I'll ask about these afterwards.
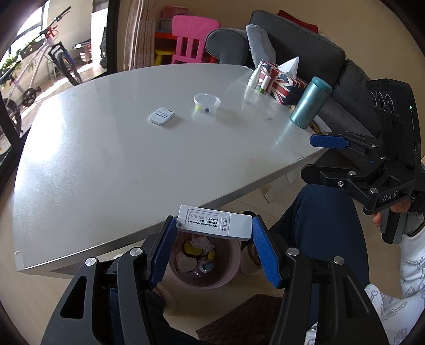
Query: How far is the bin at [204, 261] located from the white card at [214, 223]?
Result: roughly 53 centimeters
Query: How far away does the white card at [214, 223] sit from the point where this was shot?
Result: roughly 12 centimeters
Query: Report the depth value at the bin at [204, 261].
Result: roughly 57 centimeters
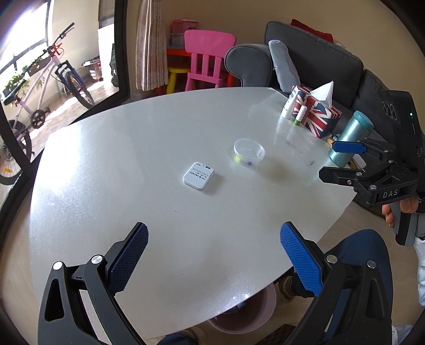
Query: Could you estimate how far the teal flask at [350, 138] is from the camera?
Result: roughly 29 centimeters
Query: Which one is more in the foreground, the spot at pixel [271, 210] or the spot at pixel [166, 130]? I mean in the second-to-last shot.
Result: the spot at pixel [166, 130]
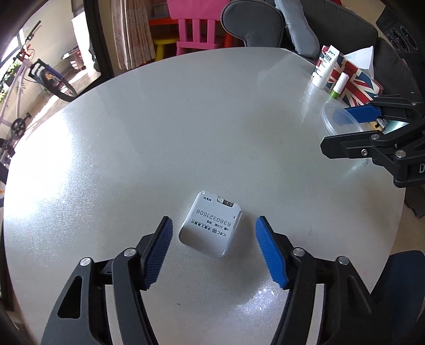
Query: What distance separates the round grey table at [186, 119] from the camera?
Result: roughly 18 centimeters
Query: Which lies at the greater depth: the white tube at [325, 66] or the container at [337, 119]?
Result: the white tube
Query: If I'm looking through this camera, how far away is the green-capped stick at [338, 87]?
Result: roughly 23 centimeters
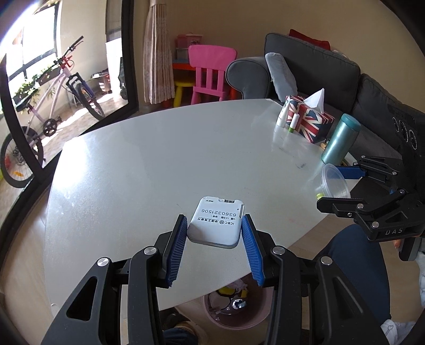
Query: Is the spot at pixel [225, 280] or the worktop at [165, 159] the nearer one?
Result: the spot at pixel [225, 280]
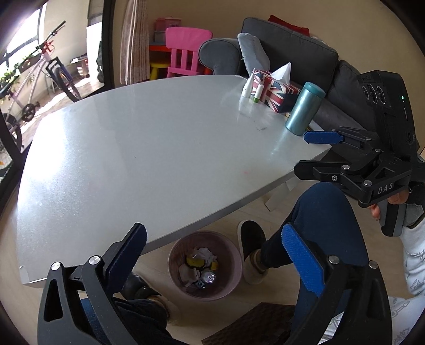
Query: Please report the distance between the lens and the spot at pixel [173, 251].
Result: roughly 41 centimeters
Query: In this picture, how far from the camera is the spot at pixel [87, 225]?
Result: roughly 18 centimeters
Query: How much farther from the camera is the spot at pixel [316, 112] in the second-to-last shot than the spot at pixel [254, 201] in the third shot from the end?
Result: 27 centimeters
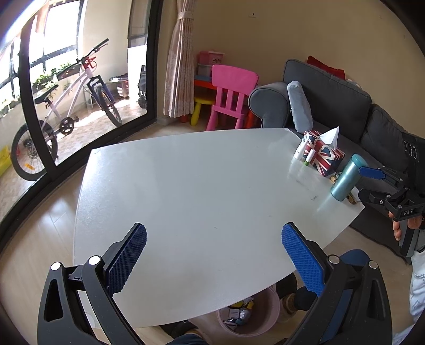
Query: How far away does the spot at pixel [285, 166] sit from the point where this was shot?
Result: roughly 52 centimeters
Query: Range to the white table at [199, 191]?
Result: roughly 39 centimeters
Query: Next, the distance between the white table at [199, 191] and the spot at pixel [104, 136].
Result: roughly 120 centimeters
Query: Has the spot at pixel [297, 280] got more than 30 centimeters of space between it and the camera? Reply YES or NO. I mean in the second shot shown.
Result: YES
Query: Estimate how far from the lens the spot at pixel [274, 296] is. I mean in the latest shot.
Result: roughly 42 centimeters
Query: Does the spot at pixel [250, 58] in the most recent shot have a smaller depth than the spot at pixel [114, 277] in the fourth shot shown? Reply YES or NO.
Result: NO
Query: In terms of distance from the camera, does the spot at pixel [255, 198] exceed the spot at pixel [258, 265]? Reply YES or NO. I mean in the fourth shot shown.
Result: YES
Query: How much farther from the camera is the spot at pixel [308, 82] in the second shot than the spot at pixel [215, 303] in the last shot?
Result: 66 centimeters
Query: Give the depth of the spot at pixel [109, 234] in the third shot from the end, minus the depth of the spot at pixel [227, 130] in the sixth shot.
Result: -41 centimeters
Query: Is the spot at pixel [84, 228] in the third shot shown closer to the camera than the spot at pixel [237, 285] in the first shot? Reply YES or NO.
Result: YES
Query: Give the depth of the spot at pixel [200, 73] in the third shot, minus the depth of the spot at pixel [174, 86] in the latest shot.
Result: -95 centimeters
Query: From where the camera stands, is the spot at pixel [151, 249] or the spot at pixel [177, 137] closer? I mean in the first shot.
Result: the spot at pixel [151, 249]
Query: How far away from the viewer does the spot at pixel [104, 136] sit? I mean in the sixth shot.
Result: roughly 111 centimeters
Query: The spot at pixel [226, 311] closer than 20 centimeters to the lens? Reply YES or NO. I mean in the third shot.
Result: YES
